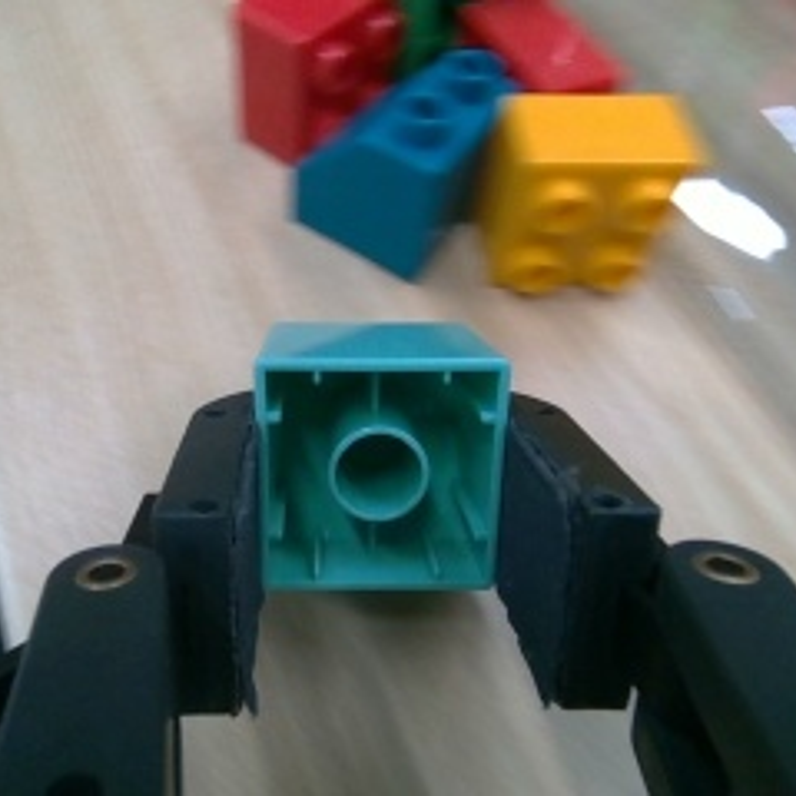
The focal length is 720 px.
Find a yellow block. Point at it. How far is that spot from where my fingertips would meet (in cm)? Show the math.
Where the fingertips would meet: pixel (371, 454), depth ≈ 11.2 cm
Yellow block: pixel (592, 157), depth ≈ 12.2 cm
Ahead = object depth - fingertip depth = 12.2 - 11.2 = 1.0 cm
Right of the fingertips ≈ 3.9 cm
Down from the fingertips ≈ -5.0 cm
Straight-line distance = √(ahead² + right² + down²) = √(1.0² + 3.9² + (-5.0)²) = 6.4 cm
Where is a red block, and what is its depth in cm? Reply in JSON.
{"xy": [316, 44], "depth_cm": 13.9}
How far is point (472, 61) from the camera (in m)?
0.140
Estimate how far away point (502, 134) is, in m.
0.132
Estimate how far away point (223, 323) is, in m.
0.141
